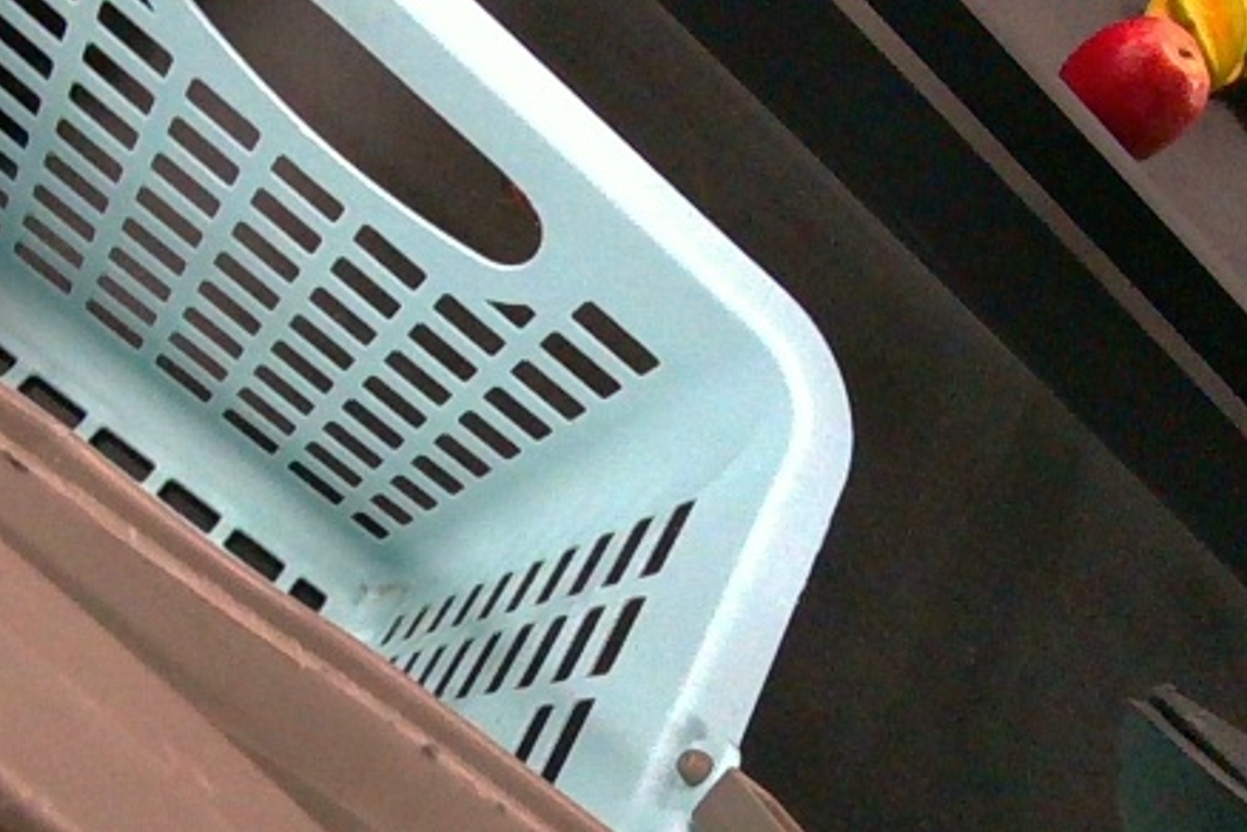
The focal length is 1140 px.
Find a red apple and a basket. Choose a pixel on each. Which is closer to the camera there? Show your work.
Red apple: at (1137, 75), depth ≈ 77.4 cm
Basket: at (548, 474), depth ≈ 34.0 cm
Depths: 34.0 < 77.4
Closer: basket
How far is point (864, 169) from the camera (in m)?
0.643
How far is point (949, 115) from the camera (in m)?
0.606
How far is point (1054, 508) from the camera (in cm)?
66.5
